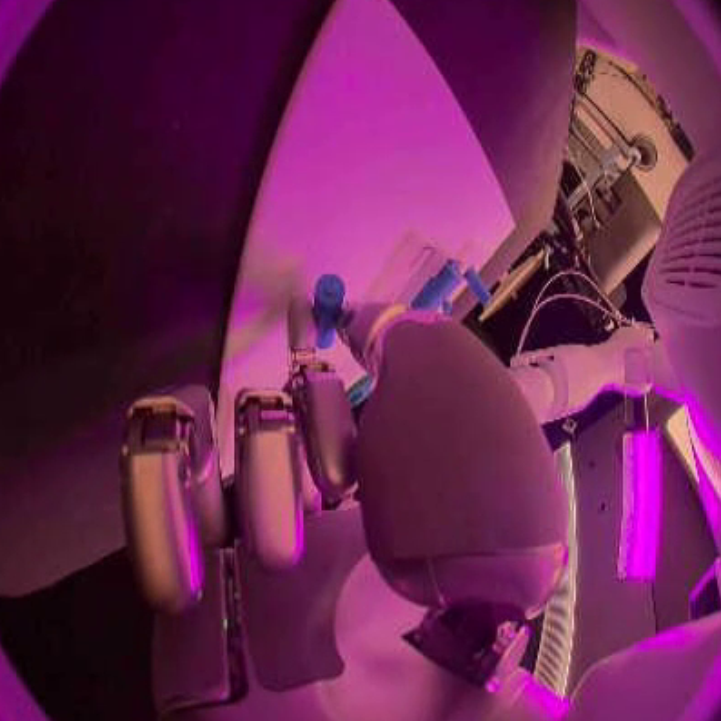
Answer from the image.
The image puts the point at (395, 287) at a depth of 18 centimeters.
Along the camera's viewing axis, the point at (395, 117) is 8 centimeters out.
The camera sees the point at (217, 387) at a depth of 14 centimeters.
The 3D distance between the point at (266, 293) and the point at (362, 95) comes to 8 centimeters.
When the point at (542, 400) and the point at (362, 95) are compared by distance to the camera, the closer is the point at (362, 95).
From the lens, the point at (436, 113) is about 9 centimeters away.
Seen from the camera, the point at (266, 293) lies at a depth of 11 centimeters.
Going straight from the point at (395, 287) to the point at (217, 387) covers 14 centimeters.
